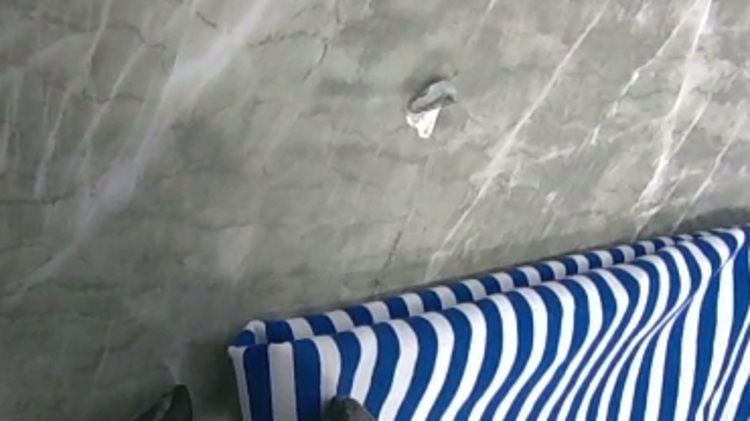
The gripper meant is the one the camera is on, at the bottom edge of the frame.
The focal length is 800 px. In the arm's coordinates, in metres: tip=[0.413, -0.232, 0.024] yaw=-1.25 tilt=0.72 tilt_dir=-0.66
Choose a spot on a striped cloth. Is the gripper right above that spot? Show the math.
Striped cloth: pixel (594, 393)
Going straight down, the gripper lands at: (247, 403)
Gap right in the picture ~ 0.106 m
Gap up in the picture ~ -0.034 m
Picture right, in the arm's axes = (cos(yaw), sin(yaw)) = (cos(-1.25), sin(-1.25)) = (0.315, -0.949)
Picture up, in the arm's axes = (-sin(yaw), cos(yaw)) = (0.949, 0.315)
Move = gap right * picture right + gap up * picture up = 0.106 * (0.315, -0.949) + (-0.034) * (0.949, 0.315) = (0.001, -0.111) m
Goal = tip + move = (0.413, -0.232) + (0.001, -0.111) = (0.414, -0.343) m
Distance to move = sqrt(0.001**2 + (-0.111)**2) = 0.111 m
Lined up (within 0.02 m)? 0.111 >= 0.02, so no
